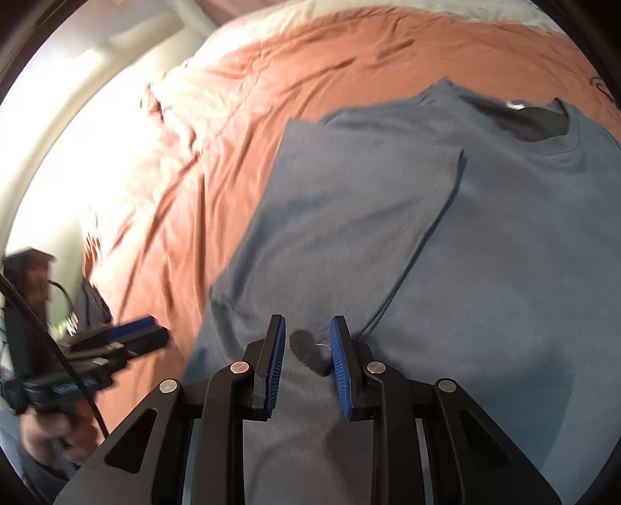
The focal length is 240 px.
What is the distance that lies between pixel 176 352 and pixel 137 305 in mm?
162

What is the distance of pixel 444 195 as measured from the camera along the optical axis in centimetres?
13.7

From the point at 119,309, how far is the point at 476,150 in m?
0.593

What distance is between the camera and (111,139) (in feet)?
1.833

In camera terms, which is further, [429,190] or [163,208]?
[163,208]

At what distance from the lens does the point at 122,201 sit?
43.9 cm

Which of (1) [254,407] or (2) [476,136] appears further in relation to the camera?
(2) [476,136]

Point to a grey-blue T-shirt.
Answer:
(484, 252)

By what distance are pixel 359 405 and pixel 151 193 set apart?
0.539 meters

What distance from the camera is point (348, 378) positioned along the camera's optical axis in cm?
7.1

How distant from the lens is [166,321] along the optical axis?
1.108 feet

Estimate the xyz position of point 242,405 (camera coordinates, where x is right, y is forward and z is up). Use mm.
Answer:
(-19, 61, -42)

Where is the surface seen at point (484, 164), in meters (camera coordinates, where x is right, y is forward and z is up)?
(0.128, 0.133, 0.068)

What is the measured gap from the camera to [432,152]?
155 millimetres

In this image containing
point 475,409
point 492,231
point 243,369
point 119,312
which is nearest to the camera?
point 475,409

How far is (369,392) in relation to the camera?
65 mm

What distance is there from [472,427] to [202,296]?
34.7 centimetres

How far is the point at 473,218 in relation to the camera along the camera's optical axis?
127mm
